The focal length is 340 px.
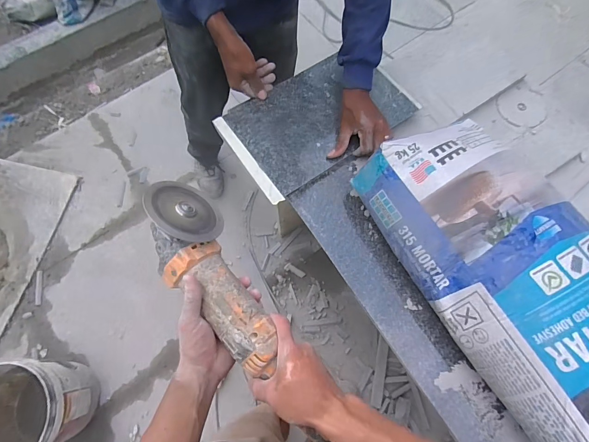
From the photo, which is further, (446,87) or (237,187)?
(237,187)

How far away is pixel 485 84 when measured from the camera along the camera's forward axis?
75.7cm

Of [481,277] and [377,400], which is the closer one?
[481,277]

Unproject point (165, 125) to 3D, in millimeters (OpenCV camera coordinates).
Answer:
(-568, -420, 1505)

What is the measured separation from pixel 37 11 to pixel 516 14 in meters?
2.376

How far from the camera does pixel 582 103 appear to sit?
1.592m

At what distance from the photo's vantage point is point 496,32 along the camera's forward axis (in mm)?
1740

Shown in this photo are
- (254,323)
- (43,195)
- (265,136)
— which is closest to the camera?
(254,323)

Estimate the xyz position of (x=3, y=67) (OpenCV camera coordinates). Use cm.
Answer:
(-131.2, -69.4, 154.6)

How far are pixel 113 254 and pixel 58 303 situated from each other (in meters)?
0.258

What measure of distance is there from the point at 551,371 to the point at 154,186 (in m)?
0.553

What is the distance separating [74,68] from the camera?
1.766 m

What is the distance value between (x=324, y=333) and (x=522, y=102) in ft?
3.103

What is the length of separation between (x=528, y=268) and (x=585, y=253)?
81 millimetres

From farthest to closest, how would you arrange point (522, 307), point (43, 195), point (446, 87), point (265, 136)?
point (43, 195)
point (446, 87)
point (265, 136)
point (522, 307)

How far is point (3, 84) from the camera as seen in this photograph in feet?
5.186

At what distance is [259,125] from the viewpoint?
67.1 cm

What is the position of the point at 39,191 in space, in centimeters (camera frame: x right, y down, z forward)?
(-102.2, -11.8, 137.5)

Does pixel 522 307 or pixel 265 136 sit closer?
pixel 522 307

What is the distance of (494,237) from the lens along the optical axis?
1.607 feet

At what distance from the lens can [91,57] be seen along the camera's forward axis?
70.62 inches

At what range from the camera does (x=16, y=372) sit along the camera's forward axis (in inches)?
42.89

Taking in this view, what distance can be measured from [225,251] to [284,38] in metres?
0.809
